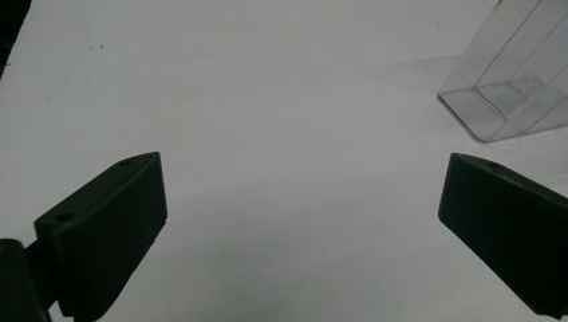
Q: How far back from the lens is the organiser @ x=516, y=87? Round it. Reply in plain English.
A: Somewhere near 0.19 m.
Q: Where along the depth axis is the point at x=18, y=192, counting from the camera? Round it. Reply in plain English.
A: I'd estimate 0.16 m.
Q: What's the range from the camera to the point at x=213, y=154? Round it. Reply in plain English.
A: That's 0.19 m.
Q: Estimate the camera's range to the point at x=184, y=289. Round it. Reply in plain English.
A: It's 0.14 m away.
Q: Between the organiser @ x=516, y=87 and the point at x=259, y=230, how far is it? Round it. Reply in plain English.
A: I'd say 0.19 m.
Q: Verify: the point at x=320, y=282 has smaller depth from the camera than the point at x=432, y=141. Answer yes or no.
A: yes
Q: Depth reading at the point at x=227, y=114? Round it. Reply in plain English.
A: 0.21 m or so.
Q: Determine whether the point at x=259, y=230 is positioned at a distance of less than 0.2 m from the camera. Answer yes or no.
A: yes
